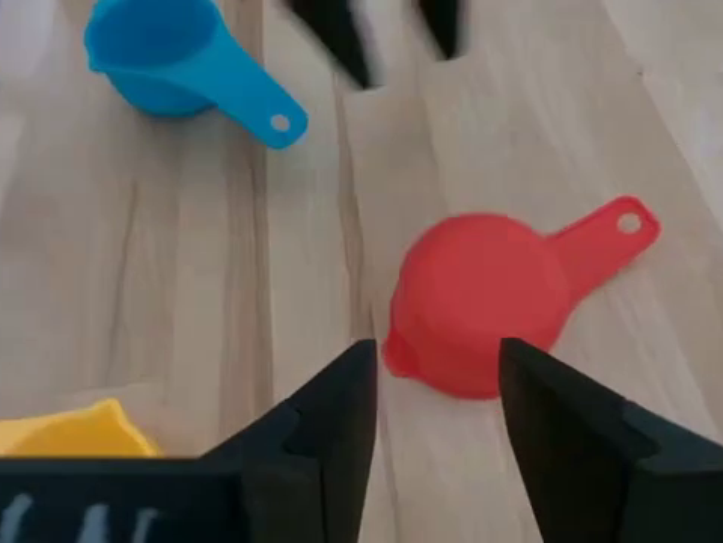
In this image, the depth of point <472, 401> is roughly 20.3 cm.
Between point <380, 184> and point <237, 335>, the distance is 10.6 cm.
The estimated distance from point <428, 293> to point <26, 311> is 18.9 cm.
Point <428, 293> lies at roughly 17.8 cm from the camera.
Compared with point <588, 501>, point <237, 335> is farther from the lens by 15.7 cm.
Looking through the camera, point <380, 184> is about 25.8 cm away.
